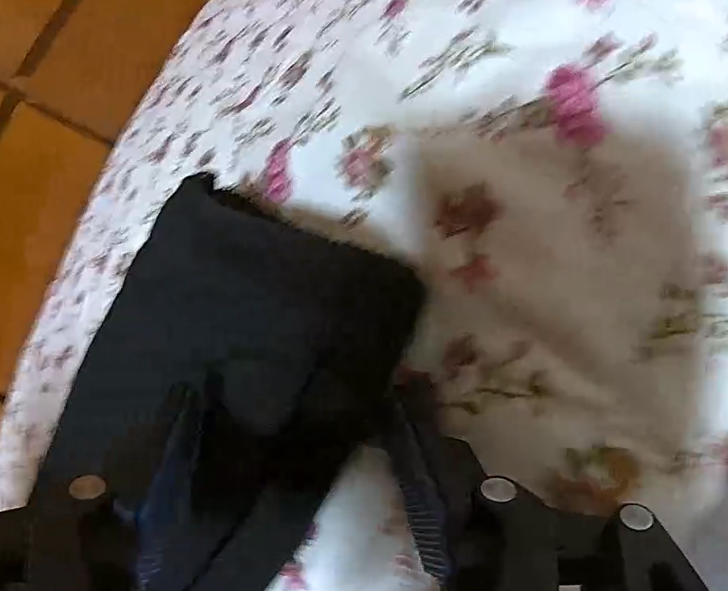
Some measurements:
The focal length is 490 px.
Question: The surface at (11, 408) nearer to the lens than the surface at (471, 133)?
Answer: No.

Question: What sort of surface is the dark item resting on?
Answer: It's resting on a white cloth with a floral print.

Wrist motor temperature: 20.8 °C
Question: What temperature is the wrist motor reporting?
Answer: 20.8 °C

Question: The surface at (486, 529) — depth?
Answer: About 0.076 metres.

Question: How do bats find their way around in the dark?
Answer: Many bats use echolocation, making calls and listening for the echoes.

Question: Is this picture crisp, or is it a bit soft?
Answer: A bit soft and blurry

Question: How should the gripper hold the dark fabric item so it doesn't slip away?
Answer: Pinch it firmly between both fingers

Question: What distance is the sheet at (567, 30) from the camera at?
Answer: About 0.128 metres.

